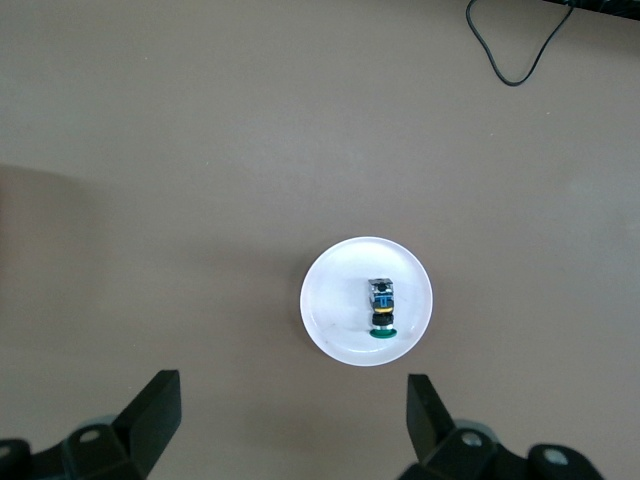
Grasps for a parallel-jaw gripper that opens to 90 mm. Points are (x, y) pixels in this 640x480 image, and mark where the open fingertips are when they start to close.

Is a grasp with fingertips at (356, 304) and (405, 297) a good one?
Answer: Yes

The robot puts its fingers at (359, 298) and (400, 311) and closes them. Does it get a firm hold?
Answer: Yes

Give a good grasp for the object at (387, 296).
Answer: [[363, 308], [398, 306]]

